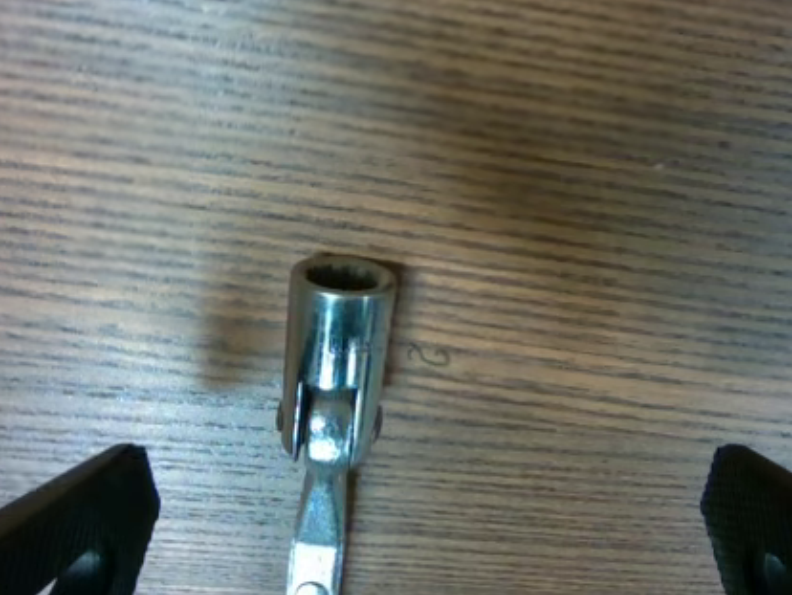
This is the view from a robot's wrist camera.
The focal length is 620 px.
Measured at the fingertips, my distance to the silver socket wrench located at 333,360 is 2.3 centimeters.
